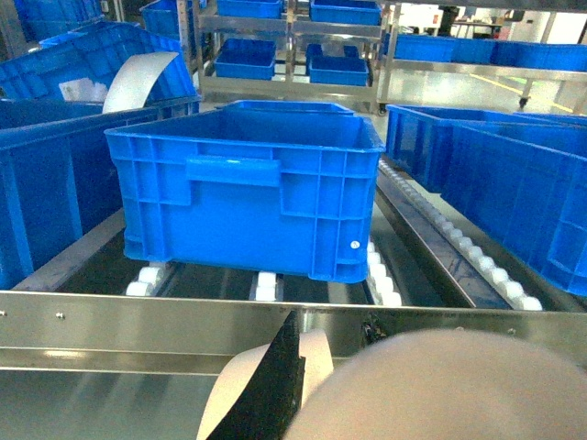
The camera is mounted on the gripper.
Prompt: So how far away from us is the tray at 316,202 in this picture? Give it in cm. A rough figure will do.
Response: 40 cm

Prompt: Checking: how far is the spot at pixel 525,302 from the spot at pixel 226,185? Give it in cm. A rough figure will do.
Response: 38 cm

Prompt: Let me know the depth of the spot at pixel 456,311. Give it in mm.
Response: 378 mm

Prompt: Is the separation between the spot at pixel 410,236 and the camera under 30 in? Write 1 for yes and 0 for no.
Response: 1

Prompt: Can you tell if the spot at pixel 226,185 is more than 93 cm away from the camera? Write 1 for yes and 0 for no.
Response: 0

